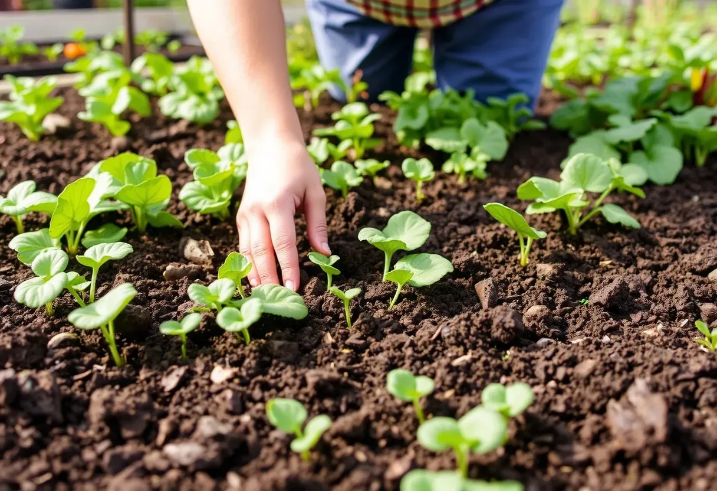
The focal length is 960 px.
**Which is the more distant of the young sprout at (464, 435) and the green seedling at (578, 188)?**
The green seedling

